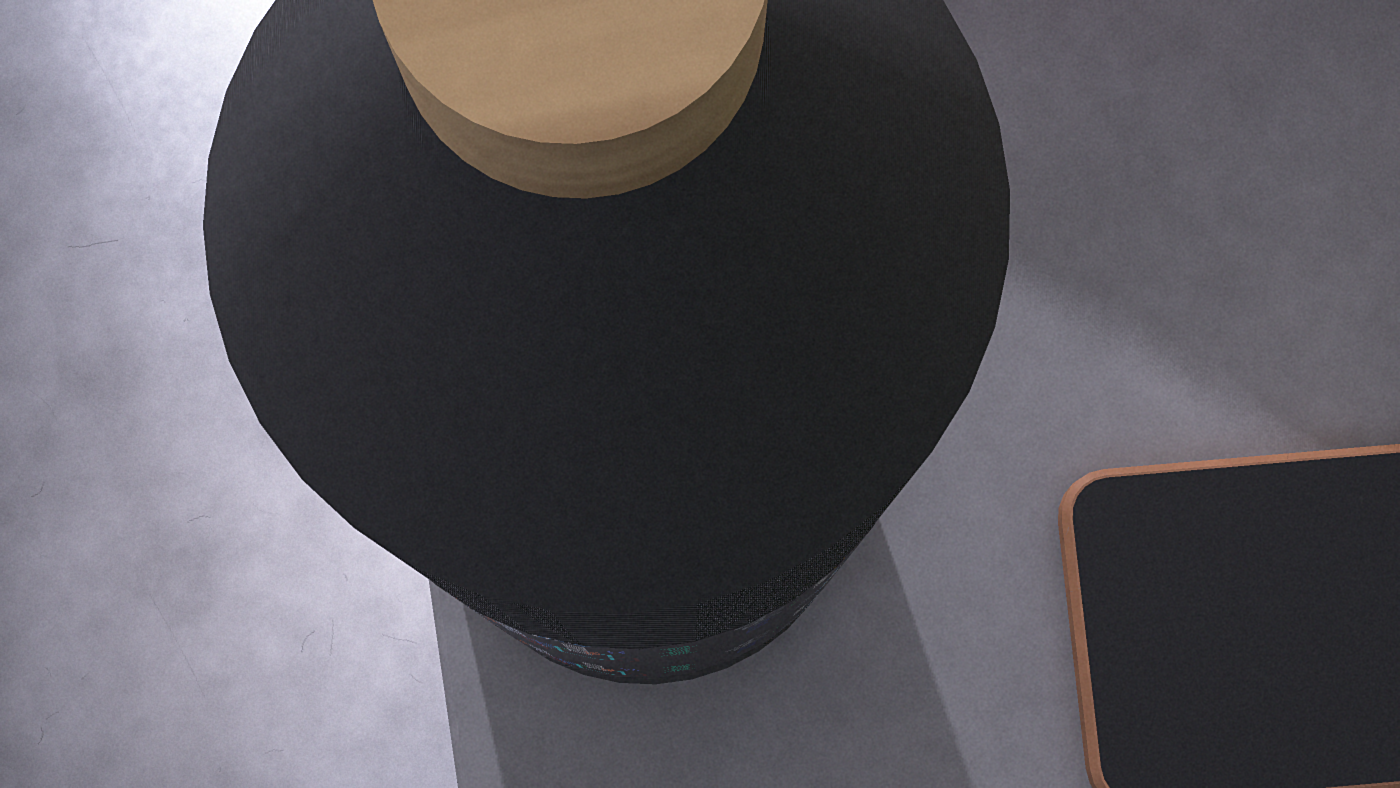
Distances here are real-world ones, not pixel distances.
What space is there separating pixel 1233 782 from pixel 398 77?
0.32 metres

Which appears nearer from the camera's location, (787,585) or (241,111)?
(241,111)

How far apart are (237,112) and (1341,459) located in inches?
11.67

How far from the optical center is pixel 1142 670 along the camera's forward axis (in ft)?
1.49

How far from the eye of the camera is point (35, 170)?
125.2 cm

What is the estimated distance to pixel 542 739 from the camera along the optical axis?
0.46 m

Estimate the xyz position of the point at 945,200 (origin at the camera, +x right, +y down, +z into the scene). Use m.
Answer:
(0.025, -0.020, 0.223)

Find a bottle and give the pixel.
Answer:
(609, 294)

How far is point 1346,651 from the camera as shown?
17.96 inches

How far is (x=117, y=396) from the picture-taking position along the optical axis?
1.23 meters

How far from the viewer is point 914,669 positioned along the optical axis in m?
0.46

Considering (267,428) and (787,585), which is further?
(787,585)

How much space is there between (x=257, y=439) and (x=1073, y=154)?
0.82 meters

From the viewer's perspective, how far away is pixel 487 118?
16.1 centimetres

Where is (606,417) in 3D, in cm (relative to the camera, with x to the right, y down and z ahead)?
(-0.9, 0.2, 20.6)

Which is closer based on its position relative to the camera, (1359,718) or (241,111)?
(241,111)

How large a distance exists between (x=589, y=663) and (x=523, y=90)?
22.6cm

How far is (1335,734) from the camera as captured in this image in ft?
1.49
